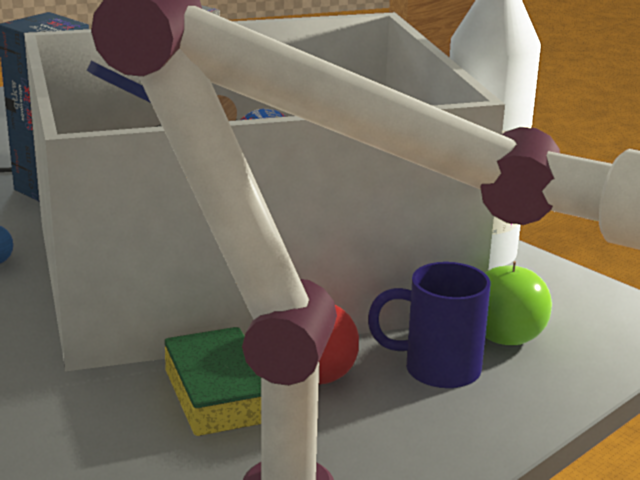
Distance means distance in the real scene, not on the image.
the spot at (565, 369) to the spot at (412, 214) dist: 19.7 cm.
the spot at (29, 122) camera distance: 131.1 cm.
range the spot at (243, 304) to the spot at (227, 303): 1.5 cm.
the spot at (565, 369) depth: 106.1 cm.
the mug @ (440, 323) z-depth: 100.1 cm.
